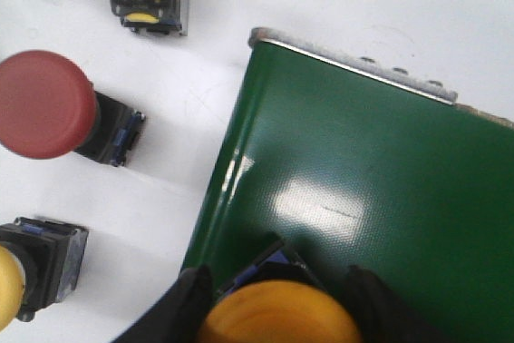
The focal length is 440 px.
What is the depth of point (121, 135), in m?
0.205
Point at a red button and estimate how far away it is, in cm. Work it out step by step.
Position in the image: (42, 104)
Edges: (41, 51), (41, 158)
Size in the image = 158 - 51 = 107 px
Physical size ≈ 3.7 cm
Distance = focal length × physical size / size in the image = 440 × 3.7 / 107 = 15.2 cm
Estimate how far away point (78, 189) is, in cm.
23.2
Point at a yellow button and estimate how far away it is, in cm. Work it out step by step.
Position in the image: (5, 283)
Edges: (4, 249), (4, 327)
Size in the image = 327 - 249 = 78 px
Physical size ≈ 2.8 cm
Distance = focal length × physical size / size in the image = 440 × 2.8 / 78 = 15.8 cm
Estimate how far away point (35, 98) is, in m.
0.157
